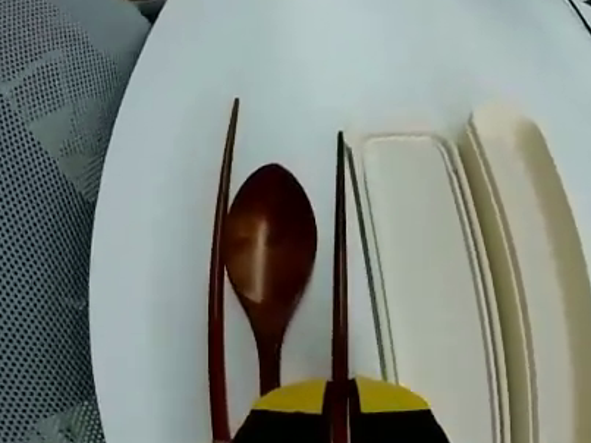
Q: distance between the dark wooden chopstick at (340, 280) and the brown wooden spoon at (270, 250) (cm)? The direct distance between the dark wooden chopstick at (340, 280) and the brown wooden spoon at (270, 250) works out to 3.4 centimeters.
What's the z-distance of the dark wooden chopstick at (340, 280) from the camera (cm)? The dark wooden chopstick at (340, 280) lies at roughly 13.2 centimeters from the camera.
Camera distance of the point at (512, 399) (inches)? From where the picture was taken, the point at (512, 399) is about 4.0 inches away.
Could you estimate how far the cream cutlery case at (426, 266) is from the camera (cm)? Seen from the camera, the cream cutlery case at (426, 266) lies at a depth of 13.3 centimeters.
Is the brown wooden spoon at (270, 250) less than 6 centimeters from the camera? No
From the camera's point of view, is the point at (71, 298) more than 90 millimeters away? Yes
